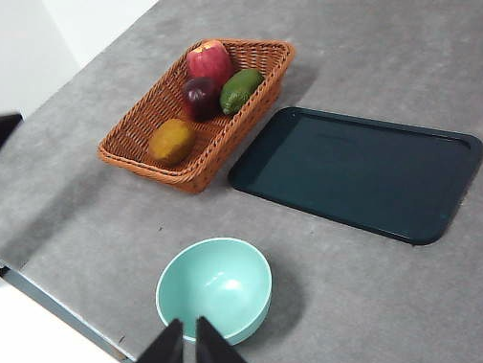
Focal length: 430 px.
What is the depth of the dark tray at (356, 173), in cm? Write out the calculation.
Physical span ≈ 26.9 cm
Edges: (258, 134), (464, 196)
Span in the image = √((464 - 258)² + (196 - 134)²) = 215 px
Depth = focal length · physical span / span in the image = 430 · 26.9 / 215 = 53.8 cm
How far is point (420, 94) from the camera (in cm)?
57.0
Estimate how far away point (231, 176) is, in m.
0.588
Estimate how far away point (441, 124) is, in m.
0.527
